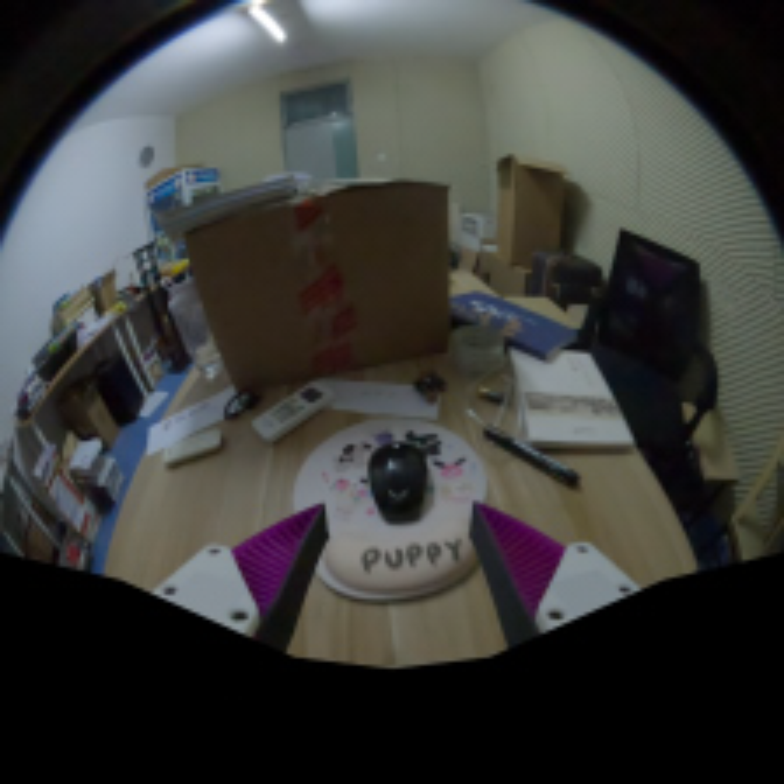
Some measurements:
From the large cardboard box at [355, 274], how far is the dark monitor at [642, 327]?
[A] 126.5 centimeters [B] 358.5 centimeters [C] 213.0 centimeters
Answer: [A] 126.5 centimeters
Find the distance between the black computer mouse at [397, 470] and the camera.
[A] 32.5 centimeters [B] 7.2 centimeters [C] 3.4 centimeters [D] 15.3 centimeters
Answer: [A] 32.5 centimeters
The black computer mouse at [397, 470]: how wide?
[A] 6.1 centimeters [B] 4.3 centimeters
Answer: [A] 6.1 centimeters
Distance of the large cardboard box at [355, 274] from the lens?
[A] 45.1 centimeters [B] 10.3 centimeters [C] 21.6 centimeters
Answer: [A] 45.1 centimeters
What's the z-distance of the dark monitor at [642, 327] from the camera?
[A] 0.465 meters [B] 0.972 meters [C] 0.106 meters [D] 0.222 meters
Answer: [B] 0.972 meters
